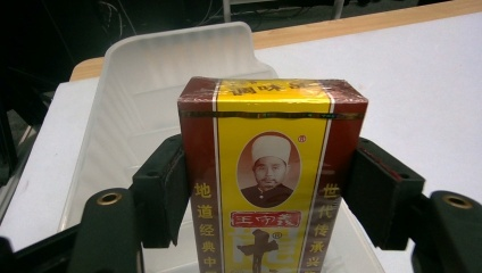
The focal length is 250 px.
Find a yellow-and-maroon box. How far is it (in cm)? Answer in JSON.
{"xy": [269, 130], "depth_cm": 7.9}
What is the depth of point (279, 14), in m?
1.785
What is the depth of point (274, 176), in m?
0.087
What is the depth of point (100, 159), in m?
0.145
